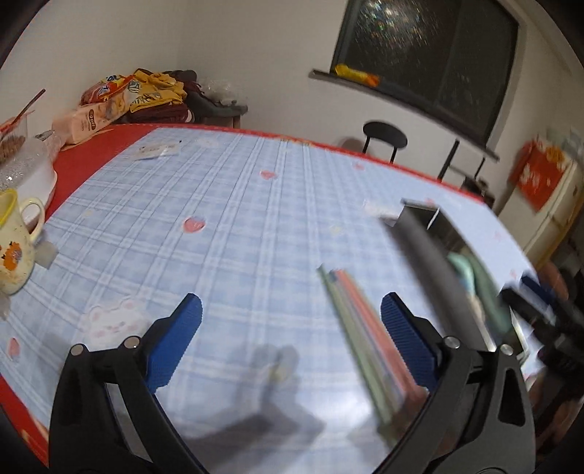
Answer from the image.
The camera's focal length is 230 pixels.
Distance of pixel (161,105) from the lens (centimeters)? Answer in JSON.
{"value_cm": 56.2}
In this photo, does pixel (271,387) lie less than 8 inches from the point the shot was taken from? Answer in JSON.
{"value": true}
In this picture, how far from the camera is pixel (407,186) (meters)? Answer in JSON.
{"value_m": 0.465}
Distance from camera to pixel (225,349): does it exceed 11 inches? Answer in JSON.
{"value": false}
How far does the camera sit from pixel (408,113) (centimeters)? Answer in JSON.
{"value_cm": 107.4}
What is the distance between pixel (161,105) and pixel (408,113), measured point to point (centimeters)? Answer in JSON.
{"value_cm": 127.3}
